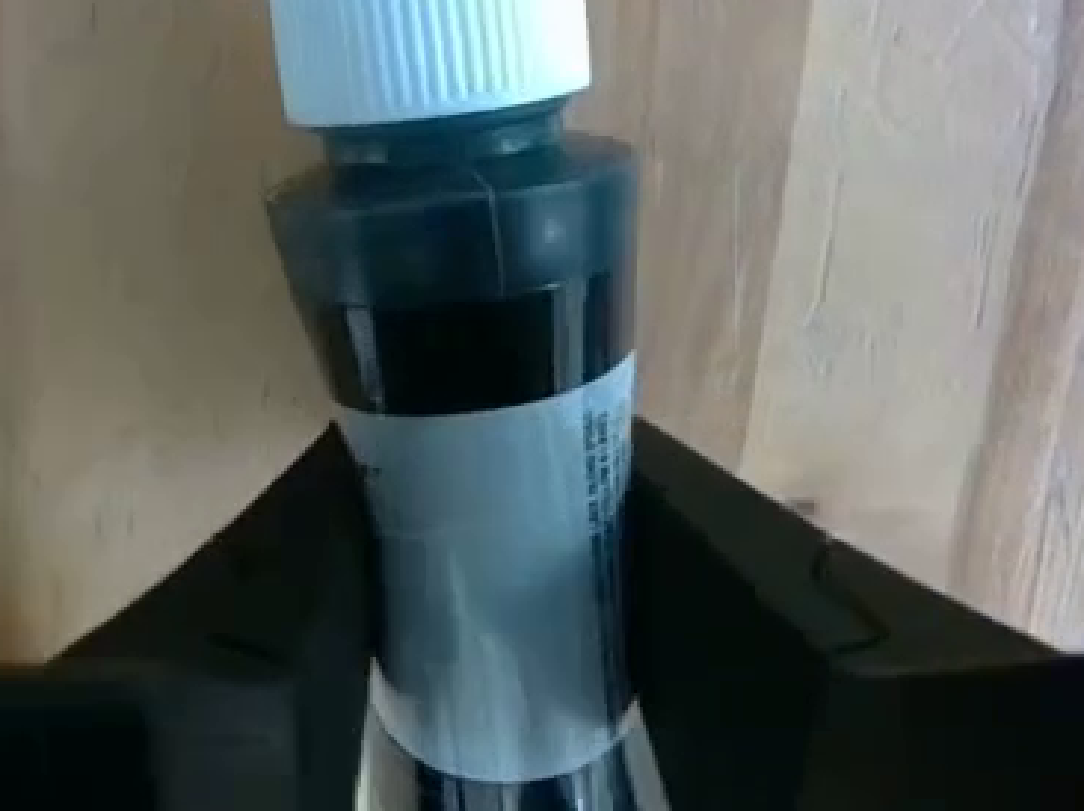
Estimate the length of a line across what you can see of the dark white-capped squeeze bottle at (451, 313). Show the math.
True size ~ 2.9 cm
Edge pixels: (302, 316), (631, 310)
Apparent size = sqrt((631 - 302)**2 + (316 - 310)**2) = 329 px
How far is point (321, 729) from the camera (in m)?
0.069
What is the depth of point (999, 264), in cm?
12.3
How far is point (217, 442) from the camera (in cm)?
12.1
